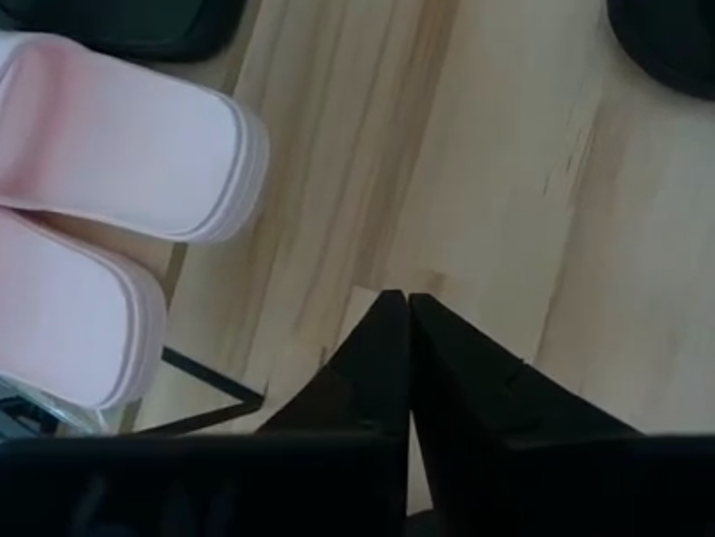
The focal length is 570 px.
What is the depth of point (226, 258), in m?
0.466
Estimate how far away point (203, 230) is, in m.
0.265
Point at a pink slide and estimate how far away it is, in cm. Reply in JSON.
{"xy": [66, 131], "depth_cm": 30.8}
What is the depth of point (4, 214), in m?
0.313
